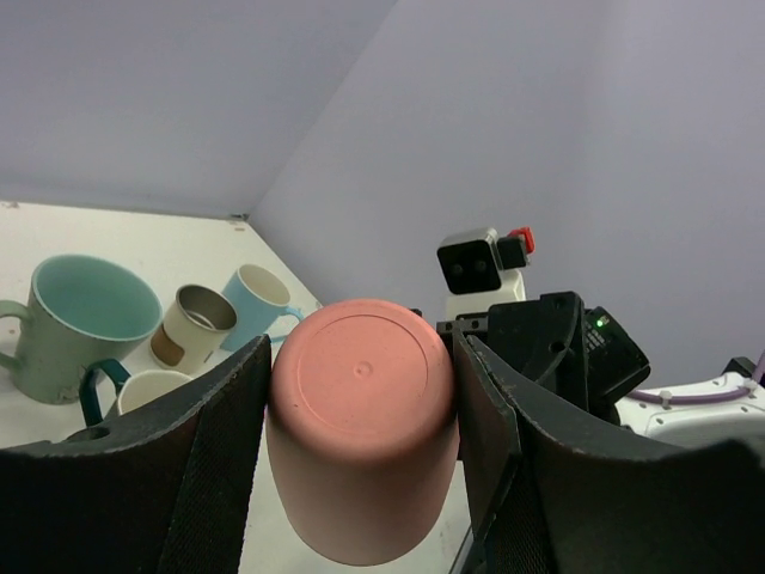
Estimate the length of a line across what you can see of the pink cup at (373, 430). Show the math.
True size ≈ 5.6 cm
Edge pixels: (266, 440), (456, 424)
Size in pixels = √((456 − 266)² + (440 − 424)²) = 191 px
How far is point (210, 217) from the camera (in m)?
0.947
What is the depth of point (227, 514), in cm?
11.6
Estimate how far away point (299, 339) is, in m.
0.138
